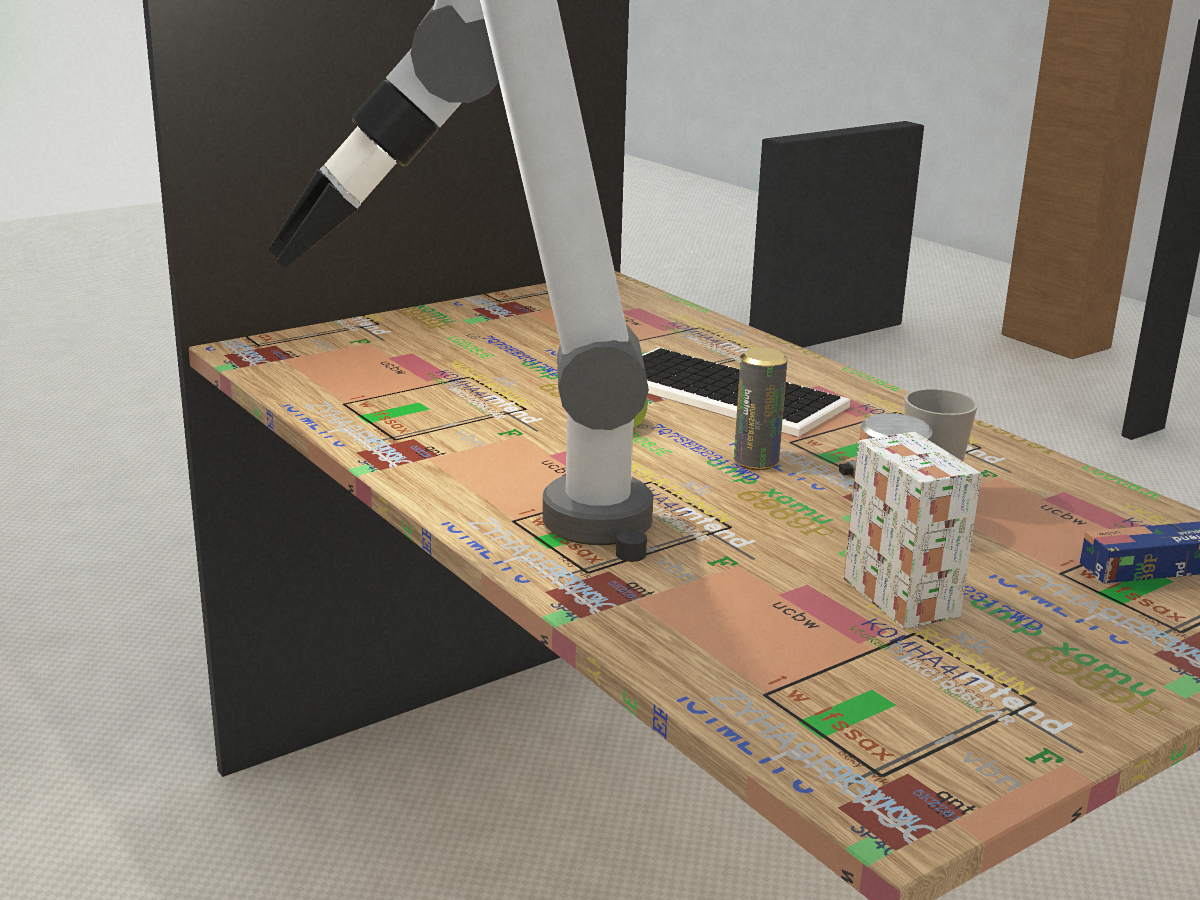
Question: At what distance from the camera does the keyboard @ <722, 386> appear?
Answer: About 6.1 feet

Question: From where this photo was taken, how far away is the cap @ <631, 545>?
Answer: About 4.7 feet

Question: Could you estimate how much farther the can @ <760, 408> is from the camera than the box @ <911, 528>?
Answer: About 1.1 feet

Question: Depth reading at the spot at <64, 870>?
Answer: About 6.7 feet

